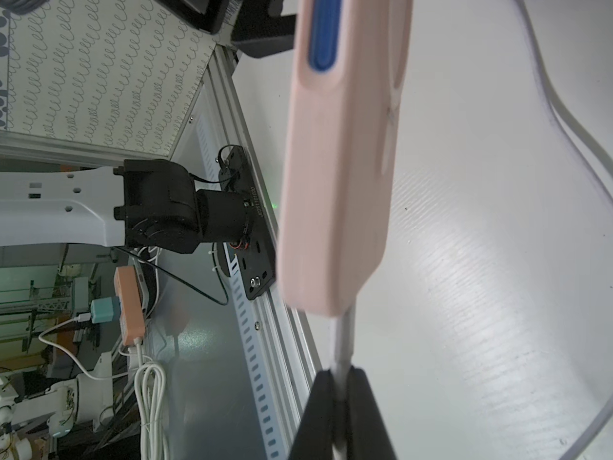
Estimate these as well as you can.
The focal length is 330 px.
Operator: Depth-wise, point column 82, row 379 or point column 438, row 190: which comes first?
Robot: Point column 438, row 190
Operator: So is point column 116, row 128 further from the camera than 40 centimeters, would you say? Yes or no?
Robot: Yes
Operator: Range to point column 250, row 421?
Robot: Approx. 44.2 centimeters
